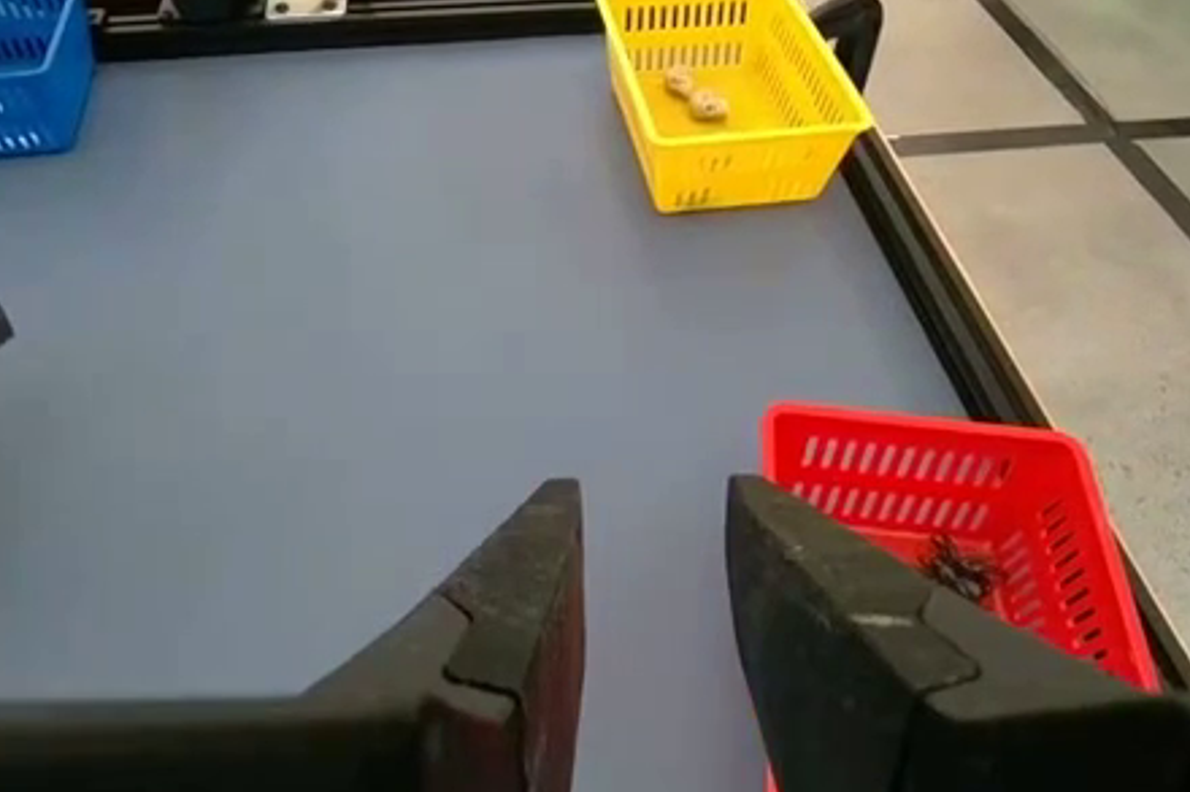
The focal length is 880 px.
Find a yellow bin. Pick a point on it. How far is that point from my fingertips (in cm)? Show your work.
Where the fingertips would meet: at (653, 532), depth ~ 10.9 cm
Yellow bin: at (726, 28), depth ~ 53.5 cm
Forward = object depth - fingertip depth = 53.5 - 10.9 = 42.6 cm
Right of the fingertips ~ 8.6 cm
Down from the fingertips ~ -23.5 cm
Straight-line distance = sqrt(forward**2 + right**2 + down**2) = sqrt(42.6**2 + 8.6**2 + (-23.5)**2) = 49.4 cm
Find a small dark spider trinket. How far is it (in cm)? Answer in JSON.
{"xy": [966, 568], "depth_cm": 32.7}
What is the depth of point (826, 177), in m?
0.458
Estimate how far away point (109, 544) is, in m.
0.338
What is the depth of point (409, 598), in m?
0.327
